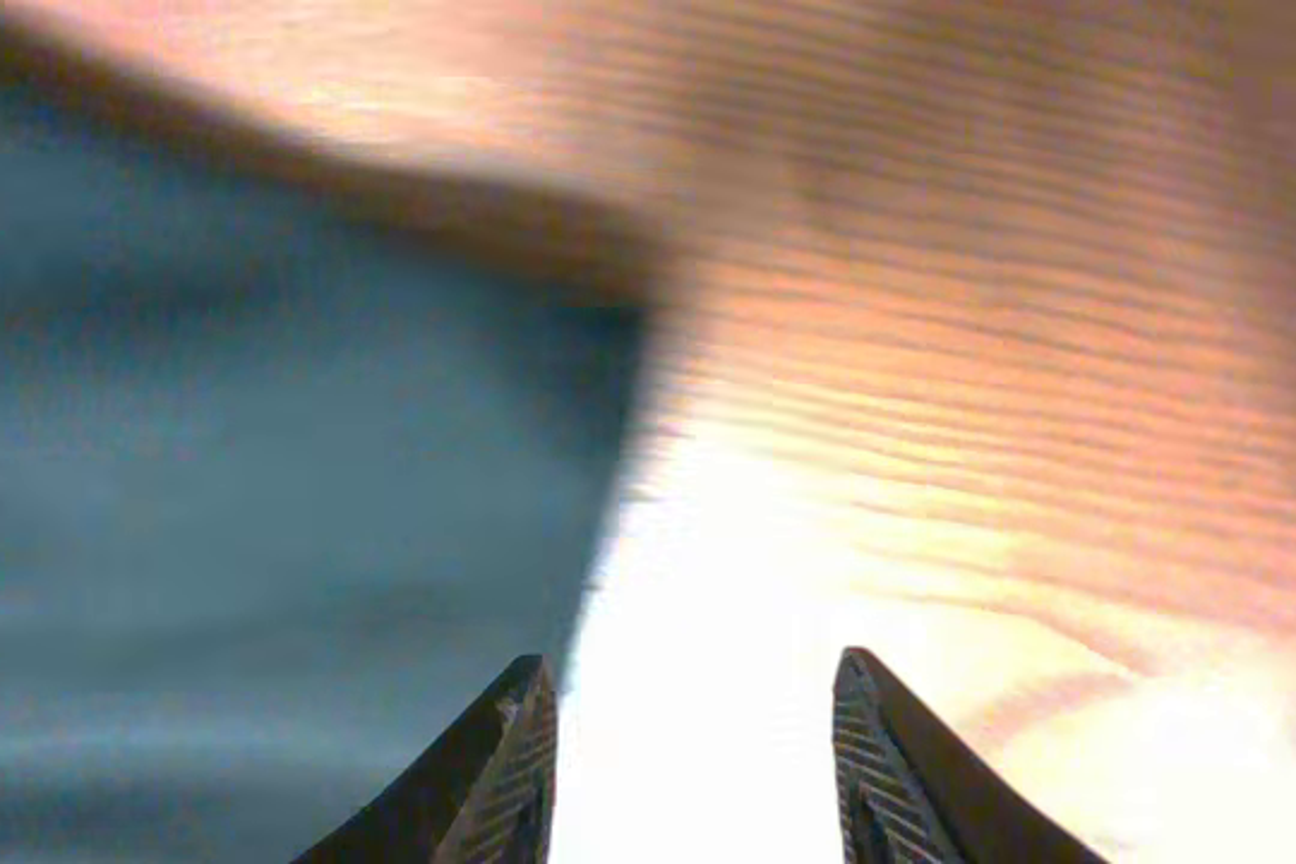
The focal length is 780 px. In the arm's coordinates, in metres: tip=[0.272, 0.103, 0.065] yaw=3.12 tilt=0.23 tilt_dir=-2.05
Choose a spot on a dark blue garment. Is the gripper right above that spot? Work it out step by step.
Dark blue garment: at (277, 421)
Where the gripper would land: (653, 510)
Offset right in the image ≈ -0.076 m
Offset up in the image ≈ 0.021 m
Image right, in the arm's axes = (cos(yaw), sin(yaw)) = (cos(3.12), sin(3.12)) = (-1.000, 0.022)
Image up, in the arm's axes = (-sin(yaw), cos(yaw)) = (-0.022, -1.000)
Move = offset right × image right + offset up × image up = -0.076 × (-1.000, 0.022) + 0.021 × (-0.022, -1.000) = (0.076, -0.023) m
Target = tip + move = (0.272, 0.103) + (0.076, -0.023) = (0.348, 0.080) m
Length of the move = √(0.076² + (-0.023)²) = 0.079 m
Lined up (within 0.02 m)? 0.079 ≥ 0.02, so no
